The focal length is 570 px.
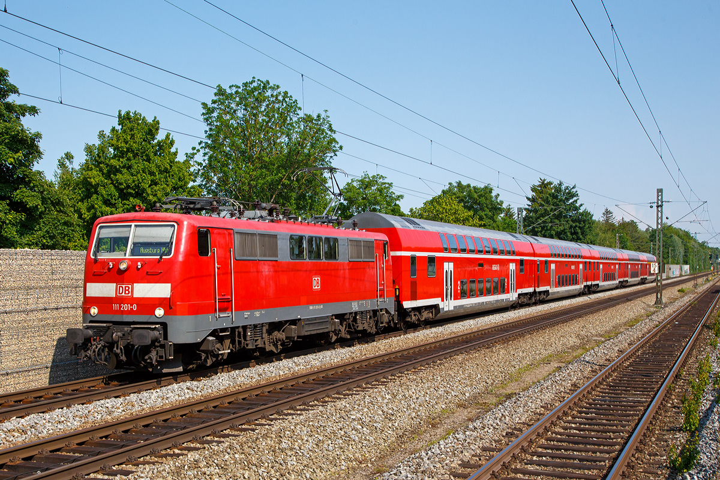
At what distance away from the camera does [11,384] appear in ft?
40.0

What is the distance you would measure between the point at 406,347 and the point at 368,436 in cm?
899

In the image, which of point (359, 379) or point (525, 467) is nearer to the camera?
point (525, 467)

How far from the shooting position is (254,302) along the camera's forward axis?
13.6m

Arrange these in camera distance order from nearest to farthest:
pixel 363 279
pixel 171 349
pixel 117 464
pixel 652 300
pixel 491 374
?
pixel 117 464
pixel 171 349
pixel 491 374
pixel 363 279
pixel 652 300

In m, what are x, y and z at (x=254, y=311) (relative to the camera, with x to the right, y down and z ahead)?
(-2.51, 1.69, 13.66)

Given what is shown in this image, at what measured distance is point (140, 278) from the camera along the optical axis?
1169 centimetres

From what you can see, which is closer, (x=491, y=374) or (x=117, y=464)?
(x=117, y=464)

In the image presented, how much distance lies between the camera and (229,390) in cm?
1176

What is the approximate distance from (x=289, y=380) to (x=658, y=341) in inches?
554

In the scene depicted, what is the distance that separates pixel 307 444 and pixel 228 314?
5208 millimetres

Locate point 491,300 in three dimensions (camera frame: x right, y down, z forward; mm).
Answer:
(6367, 2958, 27891)

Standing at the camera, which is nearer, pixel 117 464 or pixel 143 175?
pixel 117 464

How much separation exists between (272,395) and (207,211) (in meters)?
5.88

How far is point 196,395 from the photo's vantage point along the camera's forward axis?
11.2 m

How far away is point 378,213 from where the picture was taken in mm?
21469

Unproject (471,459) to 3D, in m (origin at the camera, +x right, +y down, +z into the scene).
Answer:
(1.51, 2.98, 7.77)

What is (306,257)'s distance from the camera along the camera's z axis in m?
15.6

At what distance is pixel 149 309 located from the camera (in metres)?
11.6

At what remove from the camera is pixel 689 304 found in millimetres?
36344

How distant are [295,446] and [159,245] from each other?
5629 millimetres

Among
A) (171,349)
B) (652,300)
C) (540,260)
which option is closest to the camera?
(171,349)

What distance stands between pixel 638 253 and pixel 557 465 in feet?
218
